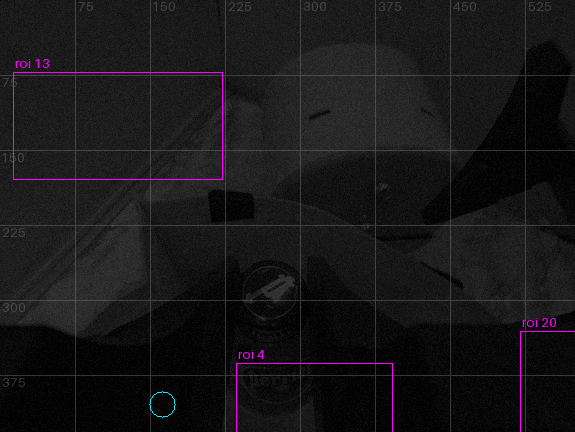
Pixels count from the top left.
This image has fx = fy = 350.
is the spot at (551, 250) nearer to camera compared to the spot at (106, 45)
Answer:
no
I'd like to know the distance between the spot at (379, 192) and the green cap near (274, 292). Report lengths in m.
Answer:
0.248
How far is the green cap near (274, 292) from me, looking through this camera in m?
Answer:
0.122
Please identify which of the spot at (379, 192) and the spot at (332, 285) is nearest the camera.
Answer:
spot at (332, 285)
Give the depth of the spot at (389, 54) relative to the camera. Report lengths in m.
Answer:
0.404
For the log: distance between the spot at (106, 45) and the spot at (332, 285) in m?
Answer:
0.495
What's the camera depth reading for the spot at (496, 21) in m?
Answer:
0.440
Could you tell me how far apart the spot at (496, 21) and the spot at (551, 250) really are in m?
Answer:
0.366
